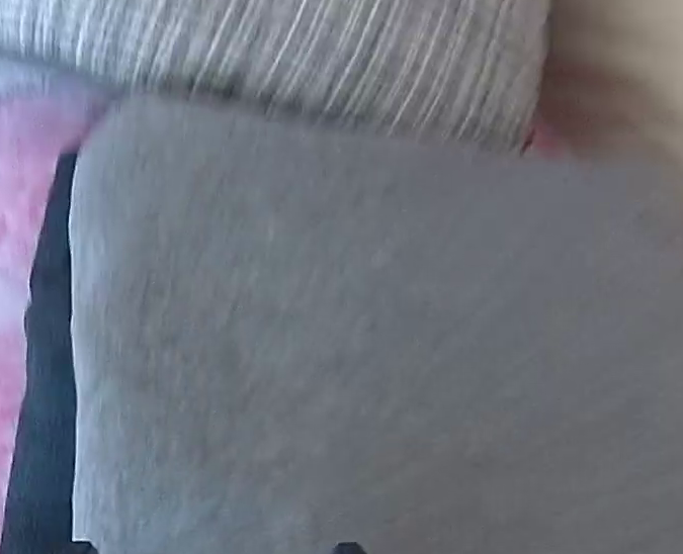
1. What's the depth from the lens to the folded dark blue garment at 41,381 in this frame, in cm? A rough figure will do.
28 cm.
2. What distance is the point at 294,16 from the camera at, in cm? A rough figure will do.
34 cm.
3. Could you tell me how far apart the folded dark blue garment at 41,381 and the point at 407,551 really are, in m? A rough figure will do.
0.16 m.
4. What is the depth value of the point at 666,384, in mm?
291 mm.
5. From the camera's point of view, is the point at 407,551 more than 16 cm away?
Yes.
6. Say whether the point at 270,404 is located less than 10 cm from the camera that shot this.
No.
